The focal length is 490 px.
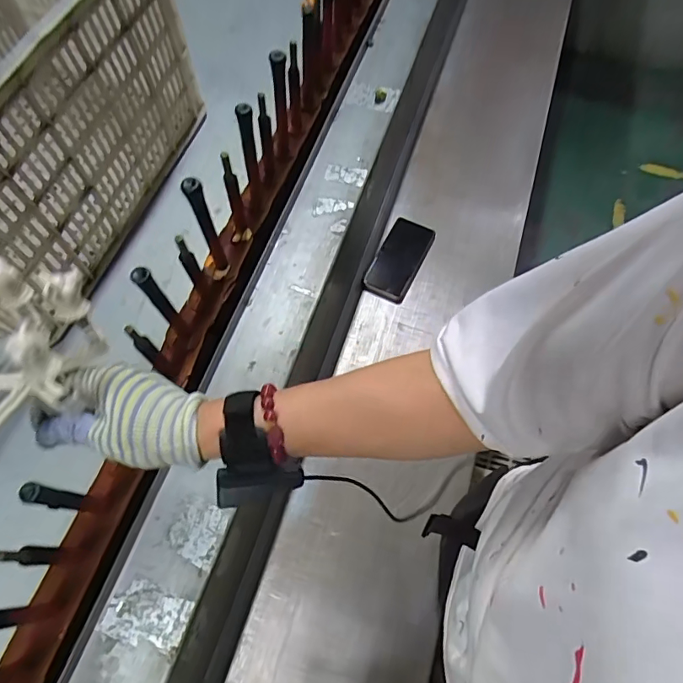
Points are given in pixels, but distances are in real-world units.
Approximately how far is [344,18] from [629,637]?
0.870 metres

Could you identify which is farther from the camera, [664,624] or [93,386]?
[93,386]

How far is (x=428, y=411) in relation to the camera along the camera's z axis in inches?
13.61

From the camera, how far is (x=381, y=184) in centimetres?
89.5

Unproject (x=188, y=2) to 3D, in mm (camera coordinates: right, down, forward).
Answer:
(-321, -709, 1029)

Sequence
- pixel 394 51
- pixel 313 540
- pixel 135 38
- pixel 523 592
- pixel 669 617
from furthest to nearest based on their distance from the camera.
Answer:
pixel 394 51, pixel 313 540, pixel 135 38, pixel 523 592, pixel 669 617

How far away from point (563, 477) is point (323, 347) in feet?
1.738

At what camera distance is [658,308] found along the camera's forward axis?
0.207 metres

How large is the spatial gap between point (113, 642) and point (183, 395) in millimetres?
279

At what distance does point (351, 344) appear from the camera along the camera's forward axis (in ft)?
2.649

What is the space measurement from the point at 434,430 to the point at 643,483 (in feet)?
0.532

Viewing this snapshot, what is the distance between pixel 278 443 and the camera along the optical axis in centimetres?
36.6

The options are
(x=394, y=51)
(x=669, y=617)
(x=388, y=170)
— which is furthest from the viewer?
(x=388, y=170)

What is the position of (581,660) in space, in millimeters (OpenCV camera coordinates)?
(104, 138, 213)

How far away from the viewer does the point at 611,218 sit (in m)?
1.629

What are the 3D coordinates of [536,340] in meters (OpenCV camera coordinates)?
(0.111, -0.001, 0.280)

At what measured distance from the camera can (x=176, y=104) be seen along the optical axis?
0.692 m

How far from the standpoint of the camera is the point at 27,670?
1.439 feet

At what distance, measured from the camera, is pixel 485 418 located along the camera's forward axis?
0.323 meters

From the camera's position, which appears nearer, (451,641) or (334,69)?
(451,641)

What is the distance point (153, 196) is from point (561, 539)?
2.241 feet

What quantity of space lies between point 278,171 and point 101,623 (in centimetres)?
58.9

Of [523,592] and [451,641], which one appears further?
[451,641]
